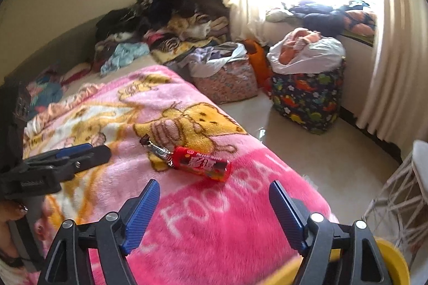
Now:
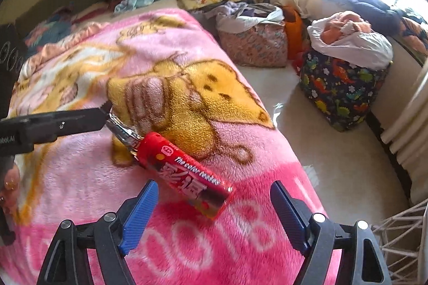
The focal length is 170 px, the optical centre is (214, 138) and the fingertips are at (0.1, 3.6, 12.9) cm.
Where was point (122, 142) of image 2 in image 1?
[159, 157]
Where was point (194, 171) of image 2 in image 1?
[207, 157]
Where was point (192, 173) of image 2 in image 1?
[206, 158]
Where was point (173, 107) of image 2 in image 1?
[185, 133]
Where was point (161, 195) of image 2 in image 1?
[190, 179]
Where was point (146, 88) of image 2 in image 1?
[165, 126]
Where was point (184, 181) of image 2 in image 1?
[203, 162]
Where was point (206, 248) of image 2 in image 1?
[224, 199]
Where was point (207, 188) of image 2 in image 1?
[216, 162]
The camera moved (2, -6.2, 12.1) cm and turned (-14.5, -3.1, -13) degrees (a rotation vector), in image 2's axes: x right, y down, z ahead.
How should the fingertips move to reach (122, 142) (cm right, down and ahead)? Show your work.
Same point in image 1: (159, 157)
Lens distortion: too large to triangulate
Depth by eye ≈ 15.6 cm
Right of the camera ≈ -9.5 cm
Down from the camera ≈ 0.4 cm
Offset = (right, down, depth) − fingertips = (-9.5, 0.4, 15.6) − (0.1, 3.6, 12.9) = (-9.6, -3.2, 2.7) cm
Between the fingers? no
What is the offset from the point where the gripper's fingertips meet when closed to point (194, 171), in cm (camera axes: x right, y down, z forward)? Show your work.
Same point in image 1: (207, 157)
Lens distortion: small
Corrected for the turn = (207, 157) rotated by (14.5, 3.1, 13) degrees = (217, 113)
Shift in y = 113 − 171 = -58 px
Pixels from centre = 113 − 138 = -25 px
Depth = (focal length × move down − pixels from centre × move ahead) / shift = (170 × (-6.2) − (-25) × 12.1) / (-58) = (-1054 − (-302.5)) / (-58) = -751.5 / (-58) = 13.0 cm
Right of the camera = (x − centre x) × depth / focal length = (194 − 214) × 13.0 / 170 = -1.5 cm
Down from the camera = (y − centre y) × depth / focal length = (171 − 138) × 13.0 / 170 = 2.5 cm
Offset = (right, down, depth) − fingertips = (-1.5, 2.5, 13.0) − (0.1, 3.6, 12.9) = (-1.6, -1.1, 0.1) cm
Between the fingers? maybe
